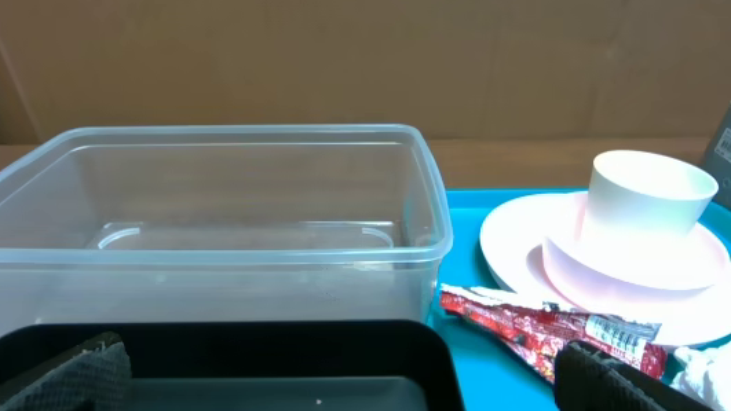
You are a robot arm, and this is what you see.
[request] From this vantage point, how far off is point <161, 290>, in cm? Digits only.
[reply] 25.8
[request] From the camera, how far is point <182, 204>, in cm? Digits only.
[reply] 42.2
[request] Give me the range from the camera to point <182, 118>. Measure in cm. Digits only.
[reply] 60.6
